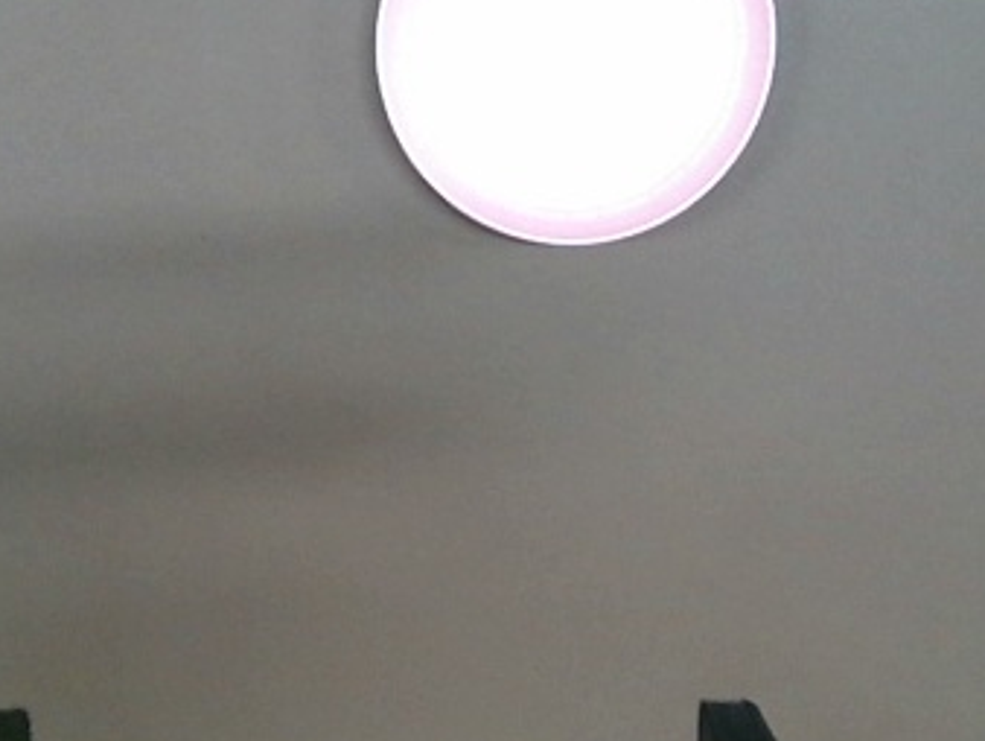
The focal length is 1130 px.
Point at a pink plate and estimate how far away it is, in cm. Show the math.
Location: (581, 21)
Endpoints: (377, 40), (773, 40)
Span in pixels = 773 - 377 = 396 px
Real span ≈ 19.6 cm
Depth = focal length × real span / span in pixels = 1130 × 19.6 / 396 = 55.9 cm
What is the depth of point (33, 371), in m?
0.630
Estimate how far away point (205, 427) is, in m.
0.633
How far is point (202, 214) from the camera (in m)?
0.606
